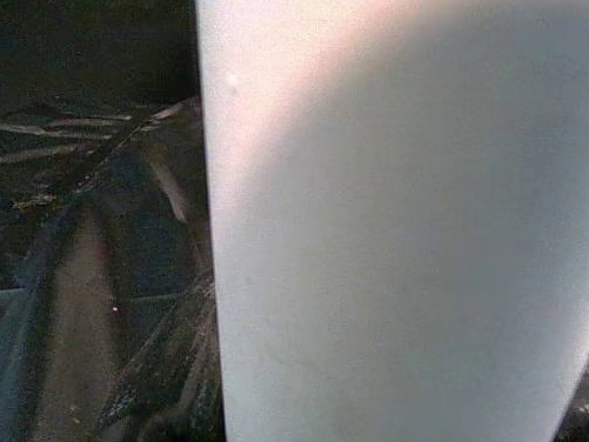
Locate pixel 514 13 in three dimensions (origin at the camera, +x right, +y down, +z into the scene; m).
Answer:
(0.021, -0.019, 0.044)

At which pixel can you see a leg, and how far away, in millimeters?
[408,232], 52 millimeters

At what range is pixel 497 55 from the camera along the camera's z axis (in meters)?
0.045

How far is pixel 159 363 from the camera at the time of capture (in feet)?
0.205

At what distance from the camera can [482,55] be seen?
0.045 m

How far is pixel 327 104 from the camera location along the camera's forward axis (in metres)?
0.050

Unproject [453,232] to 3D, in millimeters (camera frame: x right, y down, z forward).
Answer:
(17, 1, 51)

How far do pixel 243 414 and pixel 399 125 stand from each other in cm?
4.0

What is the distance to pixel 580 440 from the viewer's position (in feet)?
0.198

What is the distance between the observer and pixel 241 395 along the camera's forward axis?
0.060 m

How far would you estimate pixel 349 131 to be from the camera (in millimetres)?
50

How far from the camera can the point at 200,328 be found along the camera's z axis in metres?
0.066
